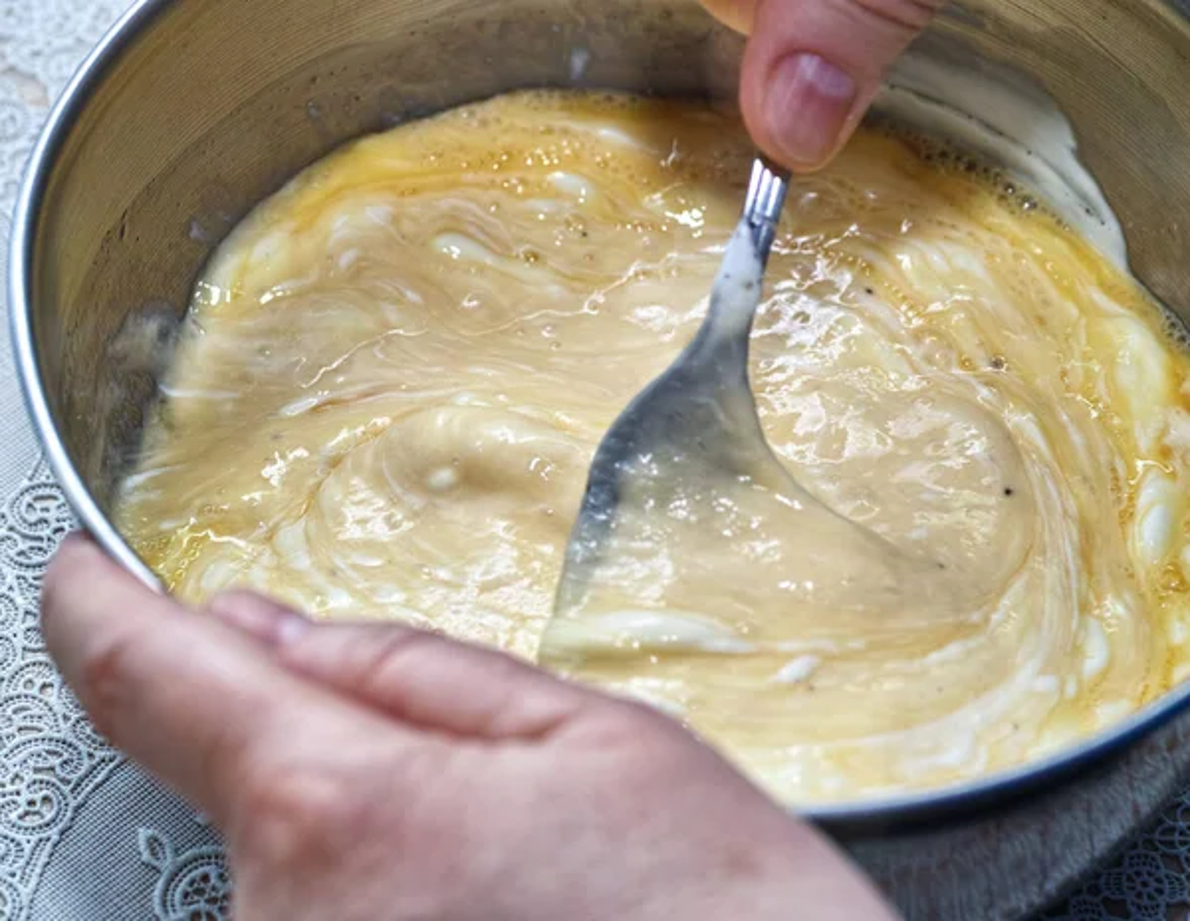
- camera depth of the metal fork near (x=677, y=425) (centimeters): 27
